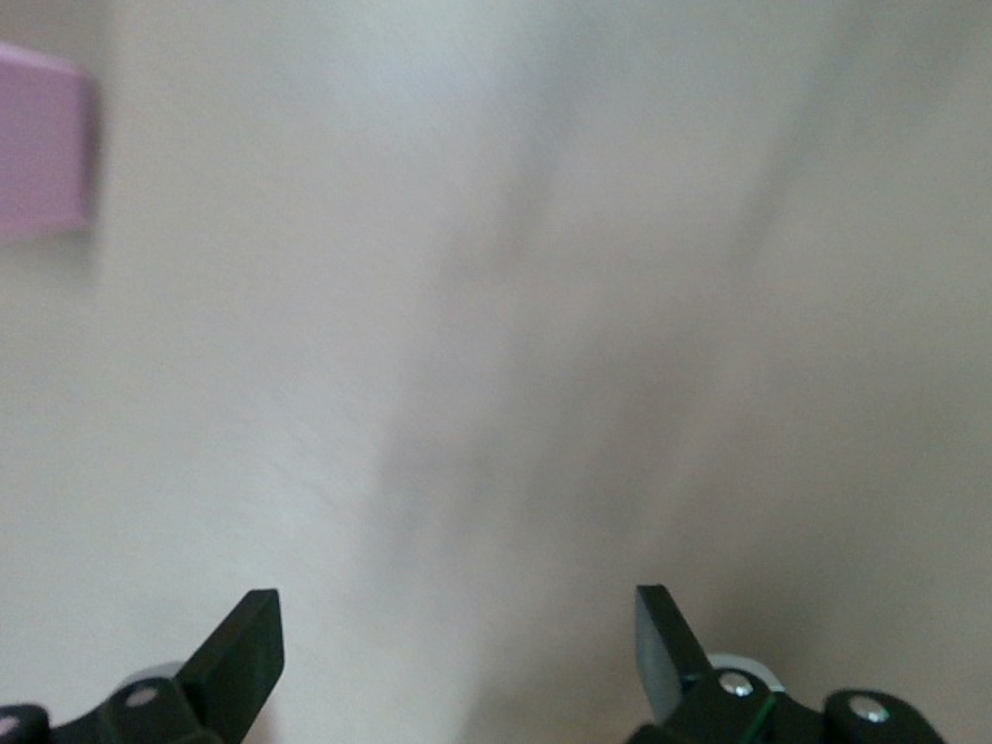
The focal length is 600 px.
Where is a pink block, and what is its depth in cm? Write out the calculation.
Location: (47, 93)
Opposite edges: (48, 58), (48, 231)
Apparent size = 231 - 58 = 173 px
Real size: about 6.2 cm
Depth = focal length * real size / apparent size = 600 * 6.2 / 173 = 21.5 cm
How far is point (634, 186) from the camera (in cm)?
24.2
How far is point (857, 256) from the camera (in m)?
0.25
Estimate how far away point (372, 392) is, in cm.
27.6
